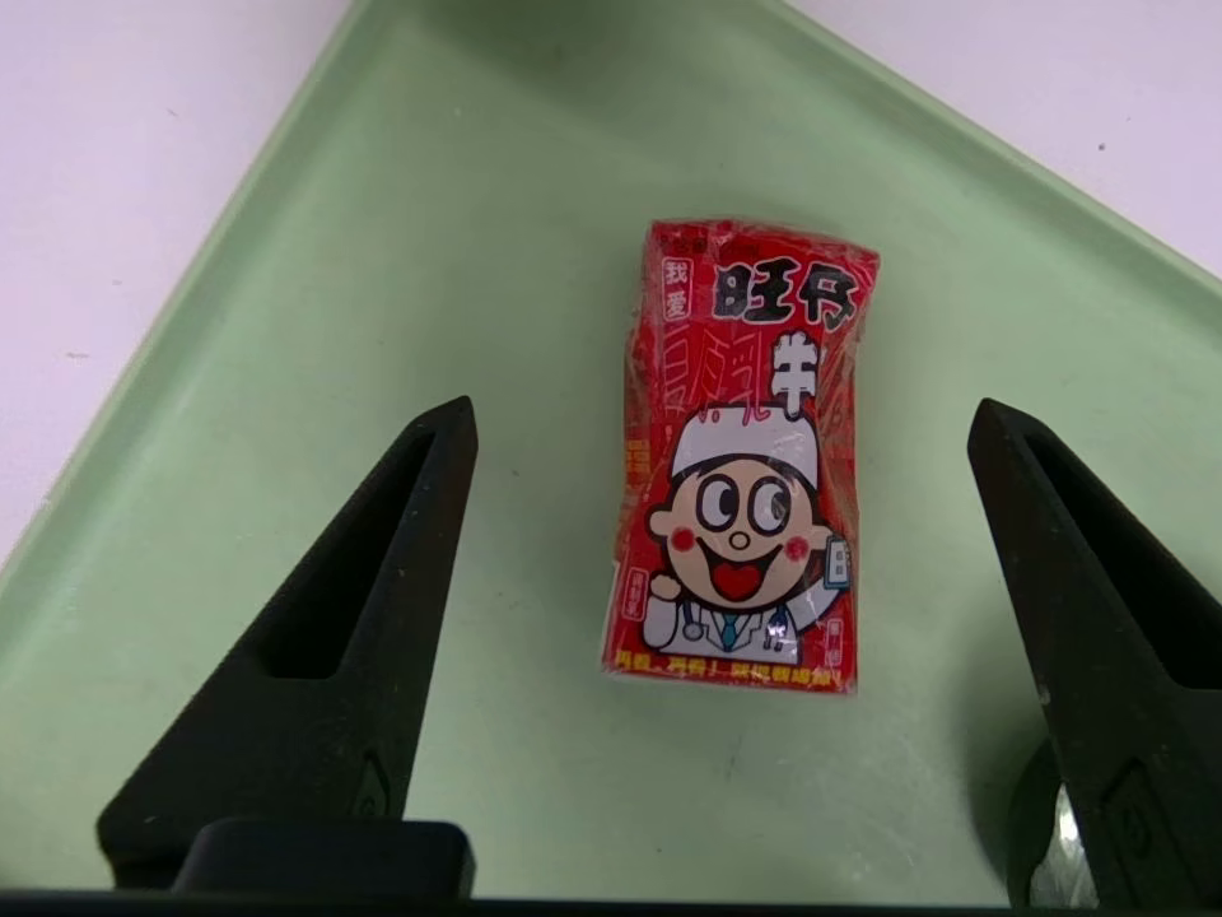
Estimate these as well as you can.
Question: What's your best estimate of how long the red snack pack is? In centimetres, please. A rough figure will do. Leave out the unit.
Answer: 8

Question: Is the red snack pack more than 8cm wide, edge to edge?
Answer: no

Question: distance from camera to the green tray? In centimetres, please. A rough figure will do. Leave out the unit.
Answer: 19

